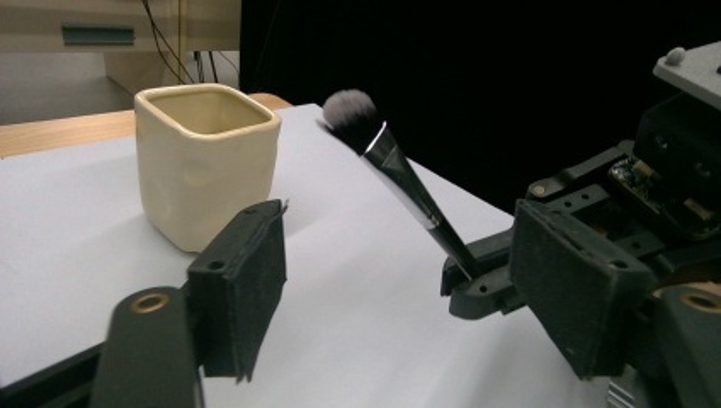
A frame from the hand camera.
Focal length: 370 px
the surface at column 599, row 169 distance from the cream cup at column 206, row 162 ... 9 in
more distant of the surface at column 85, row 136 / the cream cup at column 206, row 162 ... the surface at column 85, row 136
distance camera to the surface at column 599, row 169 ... 7 in
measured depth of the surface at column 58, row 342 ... 8 in
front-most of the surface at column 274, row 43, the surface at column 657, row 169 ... the surface at column 657, row 169
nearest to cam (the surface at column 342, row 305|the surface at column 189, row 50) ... the surface at column 342, row 305
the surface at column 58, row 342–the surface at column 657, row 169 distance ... 13 in
